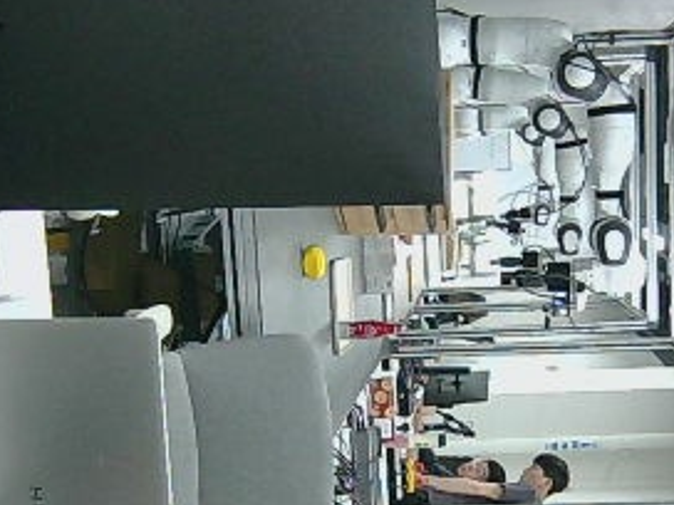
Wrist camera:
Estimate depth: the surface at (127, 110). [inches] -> Approximately 29.4 inches.
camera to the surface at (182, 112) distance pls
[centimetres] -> Around 74.3 centimetres.
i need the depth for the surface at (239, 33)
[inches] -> The camera is 27.8 inches from the surface at (239, 33).
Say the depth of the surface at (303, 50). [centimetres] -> Maybe 71.0 centimetres.
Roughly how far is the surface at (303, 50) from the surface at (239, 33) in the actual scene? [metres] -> Estimated: 0.039 metres.
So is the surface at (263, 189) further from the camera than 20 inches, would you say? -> Yep
